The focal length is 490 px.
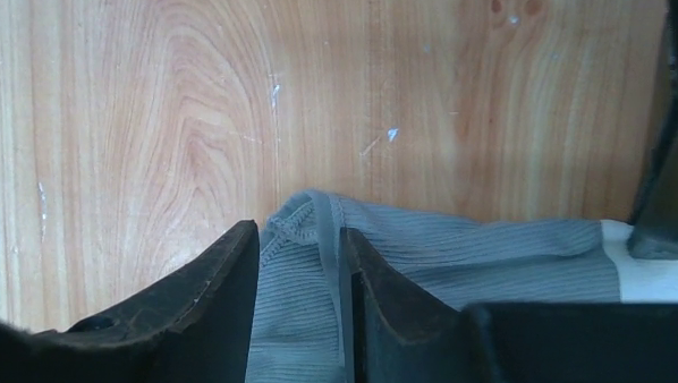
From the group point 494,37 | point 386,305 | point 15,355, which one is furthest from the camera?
point 494,37

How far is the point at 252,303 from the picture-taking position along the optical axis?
0.143 metres

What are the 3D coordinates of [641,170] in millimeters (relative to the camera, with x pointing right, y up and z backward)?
(97, 7, -160)

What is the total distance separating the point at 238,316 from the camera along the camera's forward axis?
12.2cm

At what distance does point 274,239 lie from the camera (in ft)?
0.523

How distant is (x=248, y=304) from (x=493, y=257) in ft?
0.259

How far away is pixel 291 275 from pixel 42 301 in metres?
0.090

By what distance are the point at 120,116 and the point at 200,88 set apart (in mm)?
28

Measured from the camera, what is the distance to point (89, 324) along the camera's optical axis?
75 mm

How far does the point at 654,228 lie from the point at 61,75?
176 mm

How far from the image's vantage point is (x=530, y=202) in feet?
0.530

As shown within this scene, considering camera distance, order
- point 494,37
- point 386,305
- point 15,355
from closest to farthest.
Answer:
point 15,355 → point 386,305 → point 494,37

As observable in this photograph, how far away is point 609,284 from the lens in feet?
0.514

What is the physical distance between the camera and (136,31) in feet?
0.500

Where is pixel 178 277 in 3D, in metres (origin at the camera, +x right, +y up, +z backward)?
(-0.033, -0.018, -0.099)

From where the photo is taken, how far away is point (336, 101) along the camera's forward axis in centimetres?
15.6

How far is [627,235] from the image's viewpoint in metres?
0.156

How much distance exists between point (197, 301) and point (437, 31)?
112 mm

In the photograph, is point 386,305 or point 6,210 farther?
point 6,210

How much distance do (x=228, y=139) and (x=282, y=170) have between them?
0.021 m

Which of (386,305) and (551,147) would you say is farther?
(551,147)

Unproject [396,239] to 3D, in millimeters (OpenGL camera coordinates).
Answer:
(18, -16, -159)

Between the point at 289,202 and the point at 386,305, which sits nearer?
the point at 386,305
